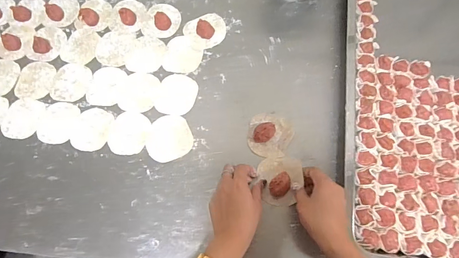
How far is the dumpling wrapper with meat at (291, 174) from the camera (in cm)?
50.9
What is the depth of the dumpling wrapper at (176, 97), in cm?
59.2
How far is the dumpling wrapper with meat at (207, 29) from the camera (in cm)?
63.5
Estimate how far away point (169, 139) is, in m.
0.559
